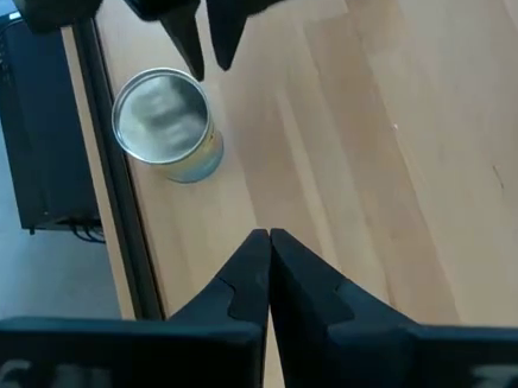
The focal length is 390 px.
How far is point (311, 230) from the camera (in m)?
0.340
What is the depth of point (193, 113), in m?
0.266
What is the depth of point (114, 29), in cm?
38.6
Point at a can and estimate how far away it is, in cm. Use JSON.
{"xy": [164, 131], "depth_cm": 26.6}
